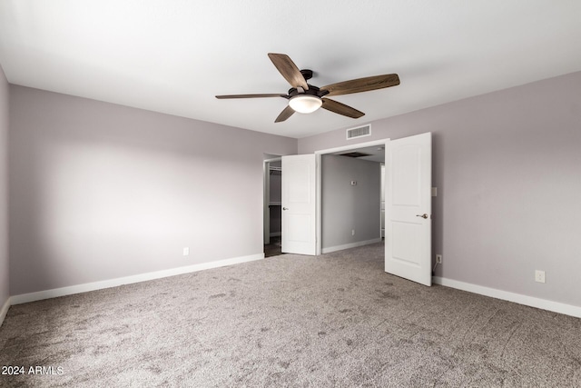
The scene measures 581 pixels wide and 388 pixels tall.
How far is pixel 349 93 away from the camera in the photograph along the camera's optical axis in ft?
8.30

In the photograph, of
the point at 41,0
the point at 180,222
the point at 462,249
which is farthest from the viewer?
the point at 180,222

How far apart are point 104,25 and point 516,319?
4.48 m

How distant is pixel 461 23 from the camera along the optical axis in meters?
2.00

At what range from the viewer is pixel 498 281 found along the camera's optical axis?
3.29 m

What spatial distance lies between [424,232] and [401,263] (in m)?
0.65

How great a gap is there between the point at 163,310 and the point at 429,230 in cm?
341

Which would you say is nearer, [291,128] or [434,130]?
[434,130]

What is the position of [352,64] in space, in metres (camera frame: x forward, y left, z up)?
(2.60, -0.60, 1.24)

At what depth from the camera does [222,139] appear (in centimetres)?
478

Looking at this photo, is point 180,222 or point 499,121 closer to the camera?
point 499,121

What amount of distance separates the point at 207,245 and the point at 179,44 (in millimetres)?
3139

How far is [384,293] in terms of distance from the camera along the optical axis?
339 cm

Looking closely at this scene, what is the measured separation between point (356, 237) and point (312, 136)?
2.72 metres

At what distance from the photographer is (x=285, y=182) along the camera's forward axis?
5.79 m

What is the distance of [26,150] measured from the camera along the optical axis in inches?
125

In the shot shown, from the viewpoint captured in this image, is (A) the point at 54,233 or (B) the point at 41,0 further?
(A) the point at 54,233

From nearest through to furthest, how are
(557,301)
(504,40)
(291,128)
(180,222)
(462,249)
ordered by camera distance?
(504,40) → (557,301) → (462,249) → (180,222) → (291,128)

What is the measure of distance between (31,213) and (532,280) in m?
5.82

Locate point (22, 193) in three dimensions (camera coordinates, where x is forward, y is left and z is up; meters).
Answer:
(3.14, 3.11, 0.01)

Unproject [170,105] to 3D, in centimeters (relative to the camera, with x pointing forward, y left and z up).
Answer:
(383, 171, 125)

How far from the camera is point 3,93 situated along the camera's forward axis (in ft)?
9.06

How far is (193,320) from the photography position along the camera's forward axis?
266 centimetres
